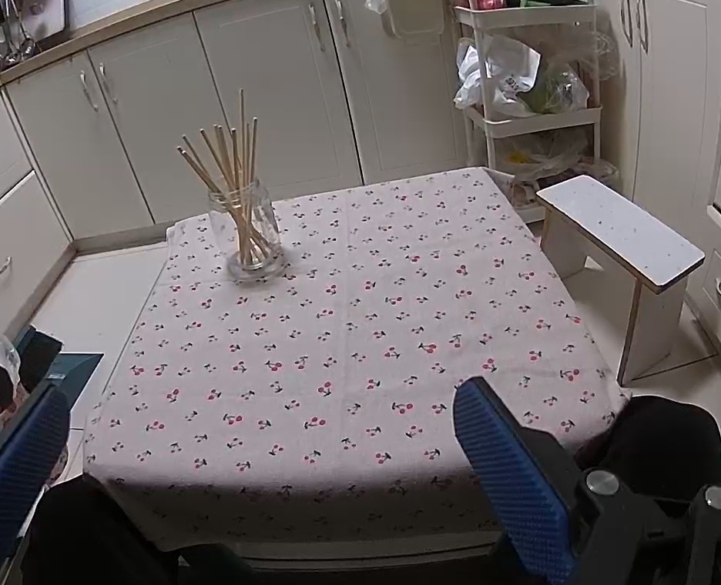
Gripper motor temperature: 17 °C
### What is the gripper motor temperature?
The gripper motor temperature is 17 °C.

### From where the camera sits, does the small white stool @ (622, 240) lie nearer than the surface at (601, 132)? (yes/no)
yes

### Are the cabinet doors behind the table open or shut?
Shut

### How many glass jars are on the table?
One

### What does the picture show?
A kitchen with a cloth-covered table holding a glass jar of thin wooden sticks, with a small bench, a shelf rack and pale cabinets around it.

